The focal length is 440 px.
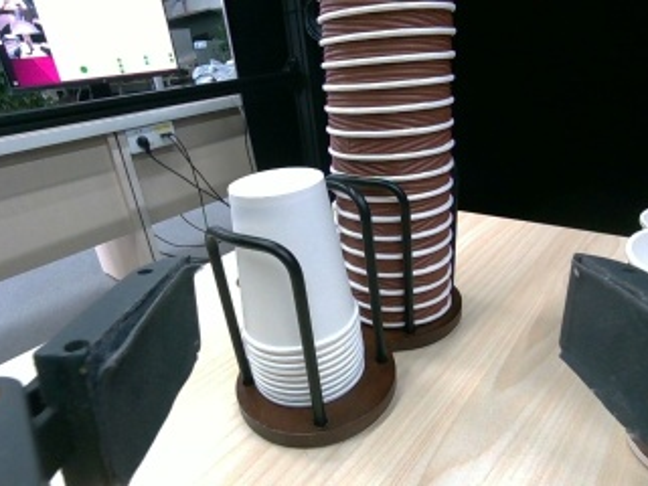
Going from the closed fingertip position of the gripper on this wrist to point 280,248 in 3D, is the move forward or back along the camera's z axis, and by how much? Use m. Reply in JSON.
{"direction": "forward", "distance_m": 0.096}

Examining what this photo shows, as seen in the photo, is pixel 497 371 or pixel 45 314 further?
pixel 45 314

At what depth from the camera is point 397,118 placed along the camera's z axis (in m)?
0.270

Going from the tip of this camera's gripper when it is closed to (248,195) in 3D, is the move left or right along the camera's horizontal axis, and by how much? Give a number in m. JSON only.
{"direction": "left", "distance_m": 0.054}

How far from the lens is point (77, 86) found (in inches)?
67.40

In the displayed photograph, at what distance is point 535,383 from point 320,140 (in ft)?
3.963

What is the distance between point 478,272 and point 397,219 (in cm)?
16.2

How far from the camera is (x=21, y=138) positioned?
4.217 feet

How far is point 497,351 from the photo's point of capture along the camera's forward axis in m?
0.310

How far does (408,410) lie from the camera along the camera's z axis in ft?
0.888

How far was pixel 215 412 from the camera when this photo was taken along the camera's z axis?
29.3 cm

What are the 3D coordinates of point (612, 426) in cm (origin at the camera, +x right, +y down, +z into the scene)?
(16.4, 10.4, 23.9)

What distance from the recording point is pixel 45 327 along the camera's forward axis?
1.696m

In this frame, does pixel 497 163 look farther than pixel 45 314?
No

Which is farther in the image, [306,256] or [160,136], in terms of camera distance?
[160,136]

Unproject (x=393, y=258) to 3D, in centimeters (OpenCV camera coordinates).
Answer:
(4.9, 1.1, 30.3)

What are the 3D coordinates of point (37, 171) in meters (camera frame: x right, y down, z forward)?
(-0.862, -0.217, 1.363)

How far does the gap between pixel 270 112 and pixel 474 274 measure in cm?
116.1

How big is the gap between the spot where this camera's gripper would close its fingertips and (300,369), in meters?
0.161

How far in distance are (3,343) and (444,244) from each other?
1836mm

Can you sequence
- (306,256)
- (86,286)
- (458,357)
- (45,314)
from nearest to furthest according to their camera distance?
(306,256) → (458,357) → (45,314) → (86,286)

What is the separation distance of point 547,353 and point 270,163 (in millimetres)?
1307

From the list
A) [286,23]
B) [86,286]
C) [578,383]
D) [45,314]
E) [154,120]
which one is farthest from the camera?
[86,286]

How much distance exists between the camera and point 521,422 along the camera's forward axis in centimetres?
25.0

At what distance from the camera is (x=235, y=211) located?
23.9cm

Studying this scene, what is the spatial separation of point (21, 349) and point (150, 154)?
2.666ft

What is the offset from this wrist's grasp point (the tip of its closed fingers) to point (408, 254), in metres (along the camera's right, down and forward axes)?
(0.042, 0.000, 0.182)
